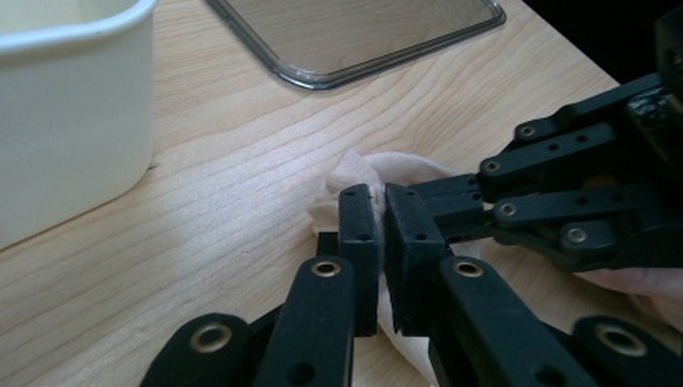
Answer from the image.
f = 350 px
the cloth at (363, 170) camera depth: 15 cm
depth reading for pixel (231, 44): 20 cm
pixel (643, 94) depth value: 12 cm
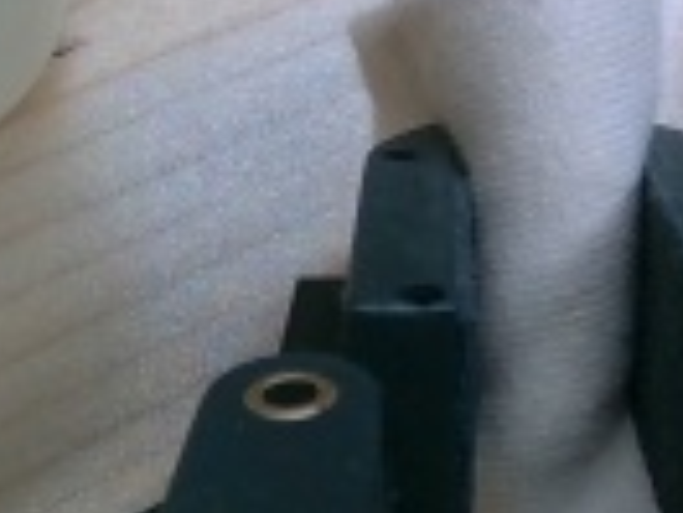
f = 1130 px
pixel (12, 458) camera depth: 13 cm
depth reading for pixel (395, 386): 8 cm
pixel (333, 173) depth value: 15 cm
